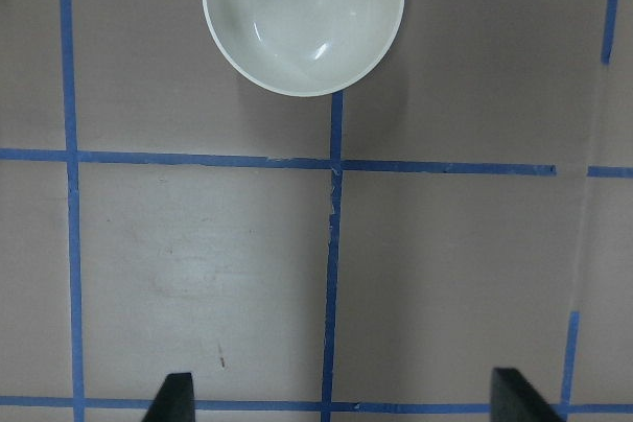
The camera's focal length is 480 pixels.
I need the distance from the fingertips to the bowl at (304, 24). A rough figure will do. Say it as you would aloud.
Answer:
Thirty-four centimetres.
